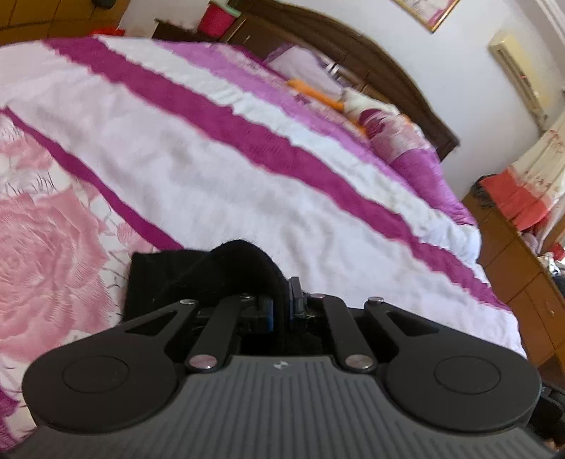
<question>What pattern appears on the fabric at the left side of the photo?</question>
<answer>The fabric has a pink floral pattern with large, layered petals.</answer>
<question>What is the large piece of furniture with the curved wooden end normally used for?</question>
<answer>It is normally used for sleeping or resting.</answer>
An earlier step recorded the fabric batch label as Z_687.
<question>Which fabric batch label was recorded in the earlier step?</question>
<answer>Z_687</answer>
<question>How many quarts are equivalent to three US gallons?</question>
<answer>Three US gallons are equivalent to twelve US quarts.</answer>
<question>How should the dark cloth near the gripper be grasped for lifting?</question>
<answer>Gently, by pinching a raised fold</answer>
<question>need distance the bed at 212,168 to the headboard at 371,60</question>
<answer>187.6 centimetres</answer>
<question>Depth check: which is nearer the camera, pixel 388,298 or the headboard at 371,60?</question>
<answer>pixel 388,298</answer>
